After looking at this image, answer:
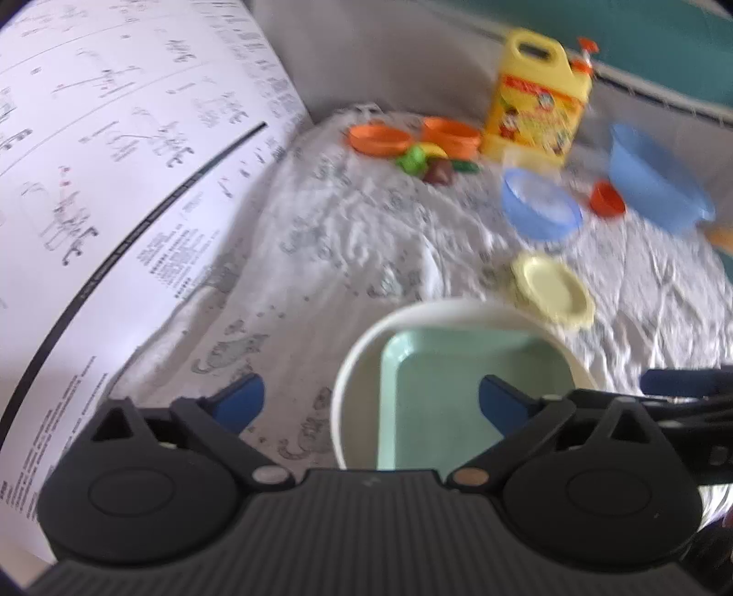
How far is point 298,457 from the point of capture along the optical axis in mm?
183

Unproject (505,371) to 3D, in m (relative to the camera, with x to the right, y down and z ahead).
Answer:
(0.095, 0.054, 0.222)

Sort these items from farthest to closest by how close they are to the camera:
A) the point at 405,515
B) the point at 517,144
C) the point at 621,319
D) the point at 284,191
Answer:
the point at 517,144 > the point at 284,191 > the point at 621,319 > the point at 405,515

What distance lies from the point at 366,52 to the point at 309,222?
43.6 centimetres

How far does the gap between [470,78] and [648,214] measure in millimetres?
412

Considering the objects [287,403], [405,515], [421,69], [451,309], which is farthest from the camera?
[421,69]

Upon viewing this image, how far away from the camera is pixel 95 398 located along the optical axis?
0.186m

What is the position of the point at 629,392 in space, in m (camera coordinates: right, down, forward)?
(0.225, 0.085, 0.222)

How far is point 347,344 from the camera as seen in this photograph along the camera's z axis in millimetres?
242

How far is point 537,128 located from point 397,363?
441mm

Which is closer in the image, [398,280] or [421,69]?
[398,280]

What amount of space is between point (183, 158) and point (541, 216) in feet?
1.243

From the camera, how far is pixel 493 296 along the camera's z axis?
0.933 feet

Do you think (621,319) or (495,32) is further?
(495,32)

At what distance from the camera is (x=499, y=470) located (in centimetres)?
6.2

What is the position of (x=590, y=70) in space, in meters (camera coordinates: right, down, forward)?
(0.344, -0.347, 0.359)

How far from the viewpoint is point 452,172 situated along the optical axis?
0.417m

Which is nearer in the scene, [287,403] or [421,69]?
[287,403]

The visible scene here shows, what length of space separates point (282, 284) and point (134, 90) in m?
0.279

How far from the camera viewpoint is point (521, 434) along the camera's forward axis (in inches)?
2.91

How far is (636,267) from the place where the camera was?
35.2 cm

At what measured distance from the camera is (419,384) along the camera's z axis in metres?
0.215

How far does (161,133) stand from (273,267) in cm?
19.9
